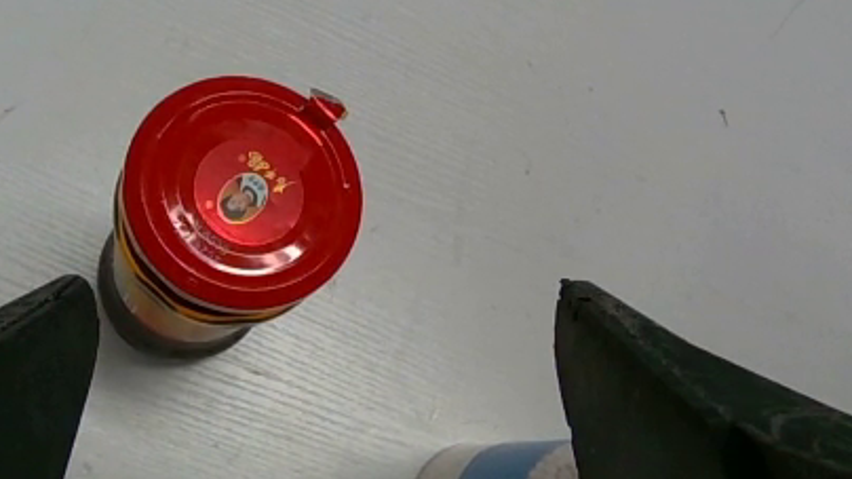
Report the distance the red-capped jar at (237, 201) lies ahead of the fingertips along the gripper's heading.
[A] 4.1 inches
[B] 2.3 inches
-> [B] 2.3 inches
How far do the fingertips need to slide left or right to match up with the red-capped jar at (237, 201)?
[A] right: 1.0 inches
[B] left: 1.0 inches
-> [B] left: 1.0 inches
